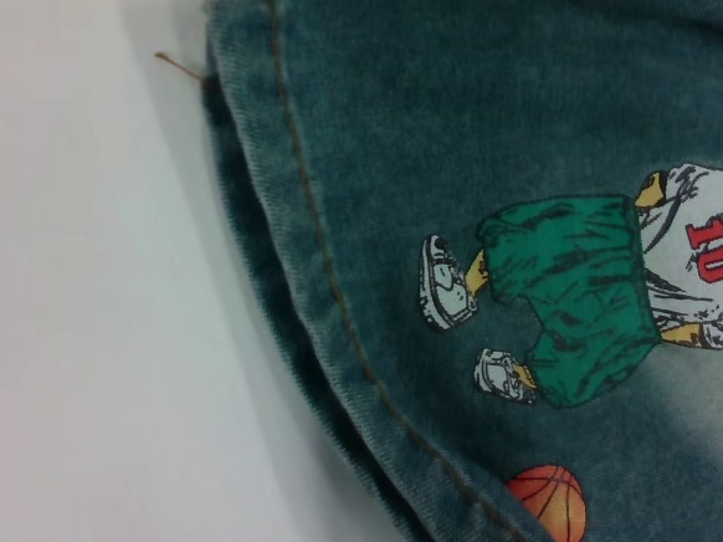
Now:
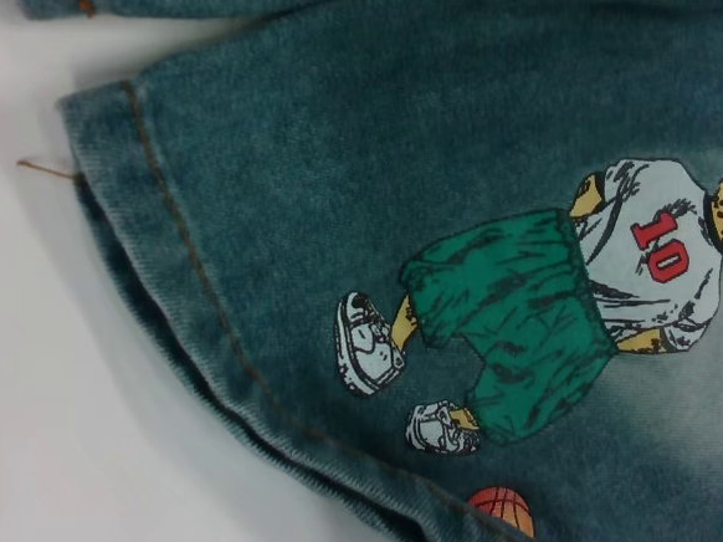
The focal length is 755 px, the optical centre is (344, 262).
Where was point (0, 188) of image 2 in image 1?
[132, 78]
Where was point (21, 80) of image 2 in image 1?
out of view
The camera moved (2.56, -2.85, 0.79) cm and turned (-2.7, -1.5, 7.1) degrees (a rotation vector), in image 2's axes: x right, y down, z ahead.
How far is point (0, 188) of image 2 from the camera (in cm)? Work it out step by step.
In image 1: (132, 78)
Lens distortion: small
Without the rotation = (132, 78) rotated by (2.7, 1.5, -7.1) degrees = (127, 68)
Disparity in x = 127 - 0 = 127 px
Pixels from centre = 127 - 344 = -217 px
Depth = (focal length · move right - pixels from centre · move ahead) / disparity = (755 · 2.56 - (-217) · 0.79) / 127 = (1932.8 - (-171.43)) / 127 = 2104.23 / 127 = 16.6 cm
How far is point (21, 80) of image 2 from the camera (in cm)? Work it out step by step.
In image 1: out of view, so can't triangulate
Depth by eye ≈ 17.2 cm
